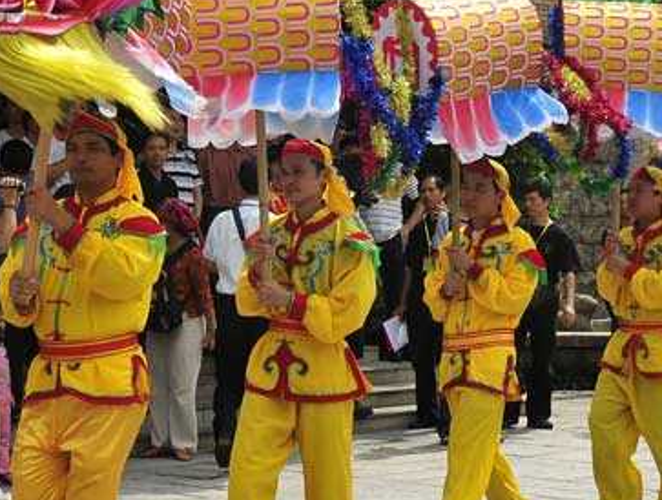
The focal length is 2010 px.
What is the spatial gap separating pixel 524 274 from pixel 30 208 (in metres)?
2.77

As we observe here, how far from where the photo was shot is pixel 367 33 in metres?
7.95

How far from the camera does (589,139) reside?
901cm

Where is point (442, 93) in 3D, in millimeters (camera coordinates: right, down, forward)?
(452, -635, 8206)

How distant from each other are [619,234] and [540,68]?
1.48 metres

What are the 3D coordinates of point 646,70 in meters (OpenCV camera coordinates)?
(1.41, -0.80, 9.04)

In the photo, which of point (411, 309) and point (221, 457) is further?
point (411, 309)

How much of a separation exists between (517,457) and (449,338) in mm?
3898

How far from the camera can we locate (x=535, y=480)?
456 inches

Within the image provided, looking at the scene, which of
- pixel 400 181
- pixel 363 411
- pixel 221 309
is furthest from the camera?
pixel 363 411

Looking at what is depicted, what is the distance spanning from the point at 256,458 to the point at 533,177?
751cm

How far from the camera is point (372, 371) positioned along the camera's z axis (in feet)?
47.8

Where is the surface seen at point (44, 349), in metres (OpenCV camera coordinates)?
(-1.00, 0.35, 6.99)

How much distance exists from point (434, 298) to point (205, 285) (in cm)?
306

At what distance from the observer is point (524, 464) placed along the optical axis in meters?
12.3

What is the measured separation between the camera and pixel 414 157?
805 centimetres

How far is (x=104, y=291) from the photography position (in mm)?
6863

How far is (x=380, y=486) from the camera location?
11177 mm

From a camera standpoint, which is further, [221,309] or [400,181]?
[221,309]

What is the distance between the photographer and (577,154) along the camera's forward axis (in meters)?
9.17

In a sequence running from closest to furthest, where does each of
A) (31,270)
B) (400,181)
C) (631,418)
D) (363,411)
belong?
1. (31,270)
2. (400,181)
3. (631,418)
4. (363,411)

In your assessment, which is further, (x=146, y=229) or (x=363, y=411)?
(x=363, y=411)

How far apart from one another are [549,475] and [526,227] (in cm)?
292
